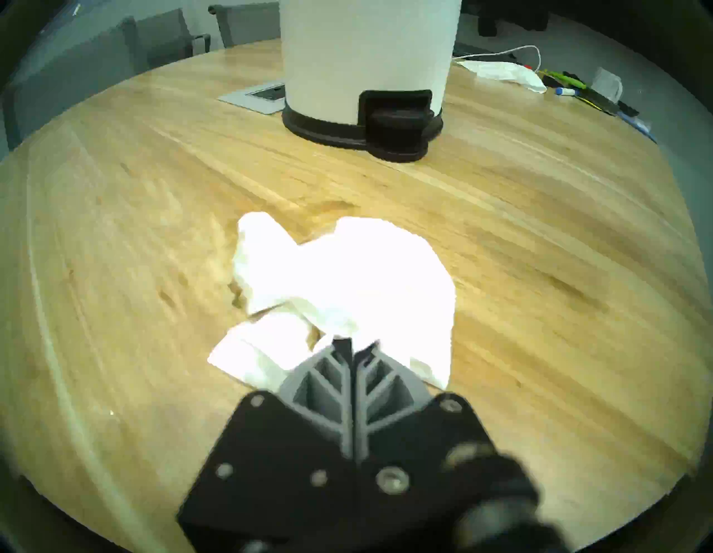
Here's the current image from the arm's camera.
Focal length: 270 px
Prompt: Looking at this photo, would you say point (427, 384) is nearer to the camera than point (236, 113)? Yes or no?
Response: yes

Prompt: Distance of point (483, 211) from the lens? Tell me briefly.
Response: Maybe 195 millimetres.

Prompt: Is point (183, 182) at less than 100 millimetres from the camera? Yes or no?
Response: no

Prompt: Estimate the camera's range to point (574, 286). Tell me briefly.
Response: Roughly 153 millimetres from the viewpoint.

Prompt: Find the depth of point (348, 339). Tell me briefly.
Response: Looks like 106 millimetres.

